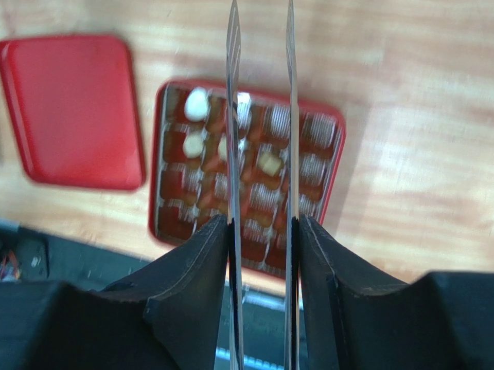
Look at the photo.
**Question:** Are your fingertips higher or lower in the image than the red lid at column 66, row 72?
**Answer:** Lower.

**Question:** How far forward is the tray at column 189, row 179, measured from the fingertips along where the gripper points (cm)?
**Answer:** Around 15 cm.

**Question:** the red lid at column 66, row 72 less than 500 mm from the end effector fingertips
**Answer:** Yes.

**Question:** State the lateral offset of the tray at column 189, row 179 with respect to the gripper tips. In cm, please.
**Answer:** 8 cm to the left.

